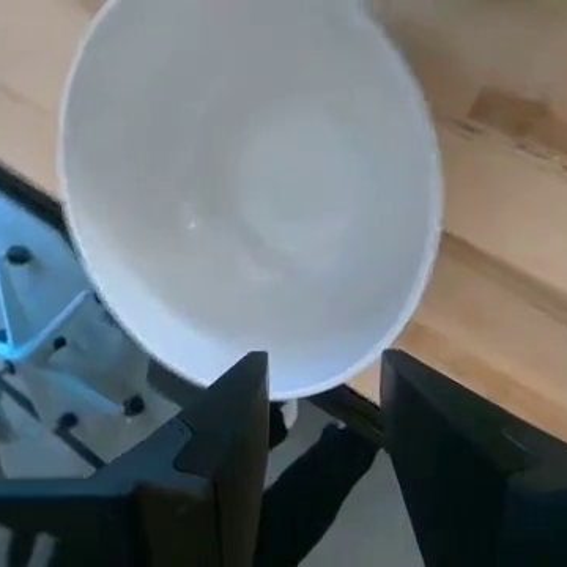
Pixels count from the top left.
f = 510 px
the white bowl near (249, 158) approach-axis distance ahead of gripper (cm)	14.3
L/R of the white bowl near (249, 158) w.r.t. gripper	left
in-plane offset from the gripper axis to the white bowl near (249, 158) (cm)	2.6 to the left, 2.7 up
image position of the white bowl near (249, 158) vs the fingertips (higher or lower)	higher
